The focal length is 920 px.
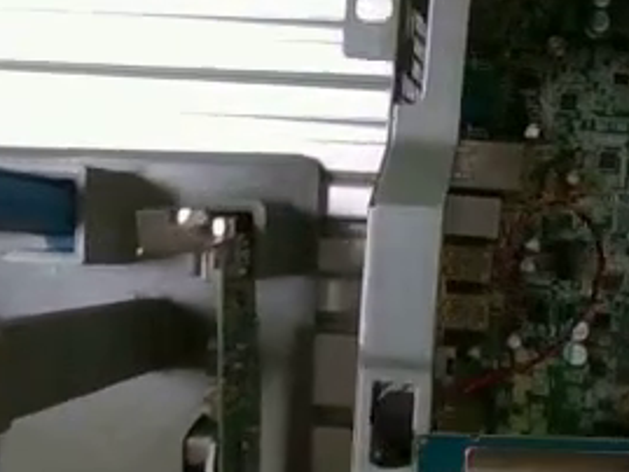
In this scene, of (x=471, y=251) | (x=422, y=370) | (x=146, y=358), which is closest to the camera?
(x=422, y=370)

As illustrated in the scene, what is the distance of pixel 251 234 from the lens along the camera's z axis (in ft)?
1.129

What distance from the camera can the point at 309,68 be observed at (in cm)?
38.7

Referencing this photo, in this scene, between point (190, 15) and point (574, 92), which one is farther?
point (190, 15)

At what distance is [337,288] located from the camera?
0.387m

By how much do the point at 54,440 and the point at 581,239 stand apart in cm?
23.5

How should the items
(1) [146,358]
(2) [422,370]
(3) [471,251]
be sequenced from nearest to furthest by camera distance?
1. (2) [422,370]
2. (3) [471,251]
3. (1) [146,358]

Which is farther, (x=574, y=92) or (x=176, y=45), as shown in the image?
(x=176, y=45)

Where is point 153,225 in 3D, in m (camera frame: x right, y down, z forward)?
(-0.044, -0.003, 0.271)

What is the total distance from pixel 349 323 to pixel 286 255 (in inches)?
1.50

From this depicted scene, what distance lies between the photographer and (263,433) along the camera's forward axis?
392mm

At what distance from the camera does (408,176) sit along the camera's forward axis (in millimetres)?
214

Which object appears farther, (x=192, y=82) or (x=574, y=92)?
(x=192, y=82)

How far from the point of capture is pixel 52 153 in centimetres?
41.7

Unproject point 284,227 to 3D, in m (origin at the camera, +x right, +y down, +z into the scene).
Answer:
(-0.011, -0.003, 0.387)

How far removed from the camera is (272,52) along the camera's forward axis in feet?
1.284

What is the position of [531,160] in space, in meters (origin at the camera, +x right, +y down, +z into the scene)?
(0.084, -0.029, 0.349)

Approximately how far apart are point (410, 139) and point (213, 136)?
0.188m

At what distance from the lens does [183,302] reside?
1.284 ft

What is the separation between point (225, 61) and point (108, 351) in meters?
0.129

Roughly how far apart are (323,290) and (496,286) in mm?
77

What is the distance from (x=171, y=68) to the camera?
0.403 metres

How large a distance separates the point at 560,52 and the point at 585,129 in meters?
0.031
